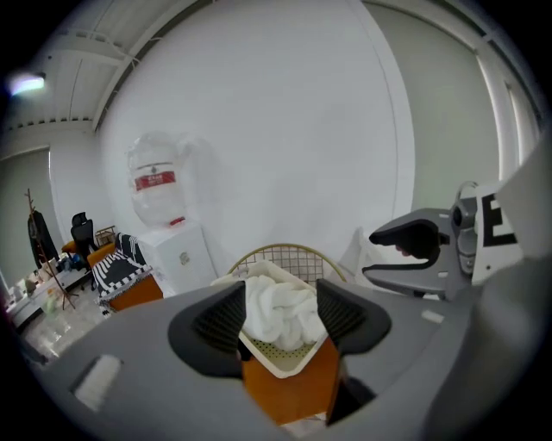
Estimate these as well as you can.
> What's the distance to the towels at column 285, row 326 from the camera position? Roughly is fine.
about 0.26 m
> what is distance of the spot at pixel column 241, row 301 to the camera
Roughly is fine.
about 0.08 m
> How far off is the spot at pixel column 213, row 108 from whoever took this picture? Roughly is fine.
about 0.47 m
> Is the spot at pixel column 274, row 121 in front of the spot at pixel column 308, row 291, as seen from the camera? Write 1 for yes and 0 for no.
0
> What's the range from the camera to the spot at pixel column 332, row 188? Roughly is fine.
about 0.47 m
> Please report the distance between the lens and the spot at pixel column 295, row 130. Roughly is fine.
about 0.44 m
